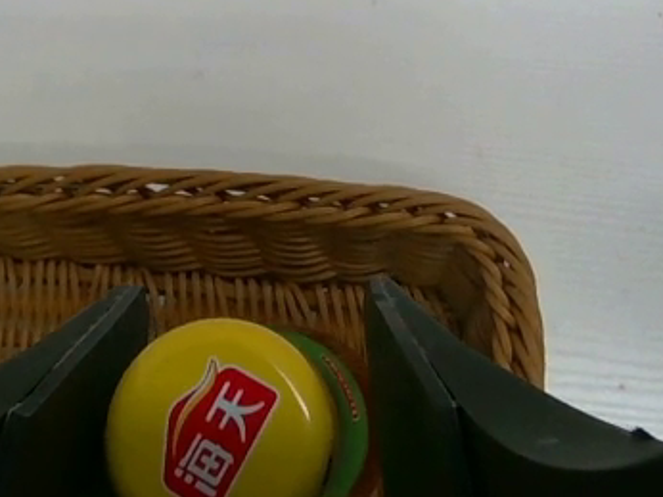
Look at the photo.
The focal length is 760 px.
Prompt: Camera-to-surface at (342, 190) range (m)? A rough figure will do.
Response: 0.26

Prompt: Distance of the surface at (501, 227) from the lens (m)? A rough figure will do.
Response: 0.26

Prompt: Which object, the green yellow-capped bottle near (223, 436) or the surface at (646, 394), has more distance to the camera?
Response: surface at (646, 394)

